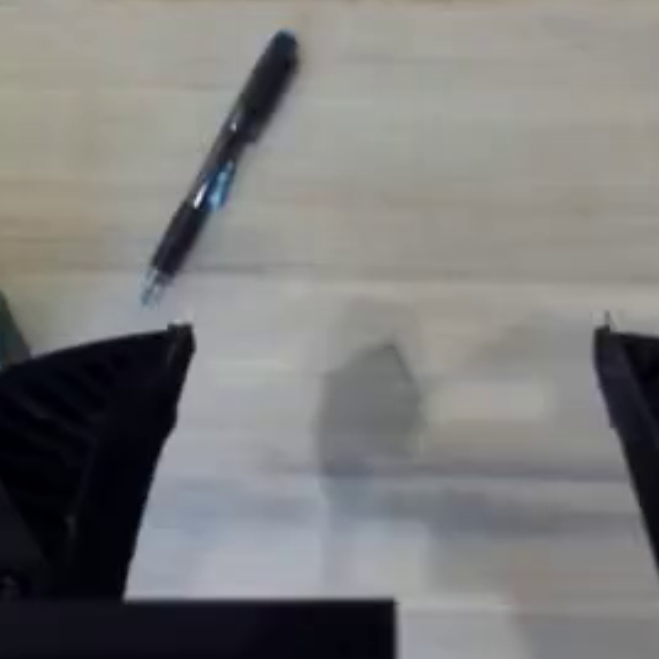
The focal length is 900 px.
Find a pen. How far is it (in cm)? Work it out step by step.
Pixel: (222, 163)
Edge pixels: (148, 303), (294, 35)
Size in the image = √((294 − 148)² + (303 − 35)²) = 305 px
Actual size ≈ 14.4 cm
Distance = focal length × actual size / size in the image = 900 × 14.4 / 305 = 42.5 cm
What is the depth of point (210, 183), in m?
0.423
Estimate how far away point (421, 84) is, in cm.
42.8
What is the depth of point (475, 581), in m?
0.397
